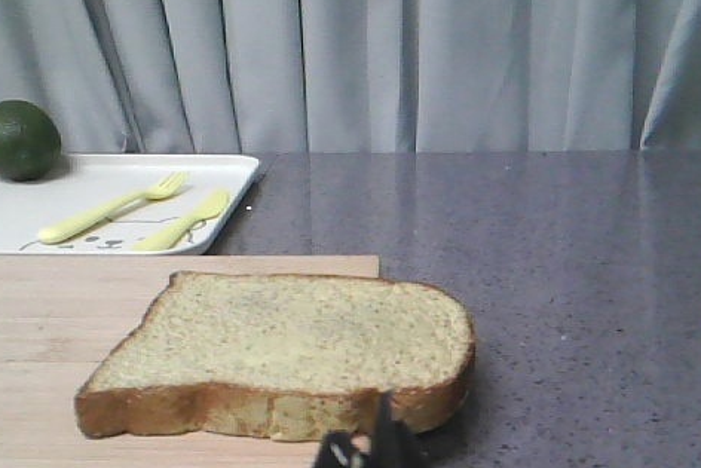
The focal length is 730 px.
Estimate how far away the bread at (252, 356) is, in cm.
28.4
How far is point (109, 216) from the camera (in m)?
0.54
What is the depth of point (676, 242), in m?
0.49
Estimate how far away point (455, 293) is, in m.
0.42
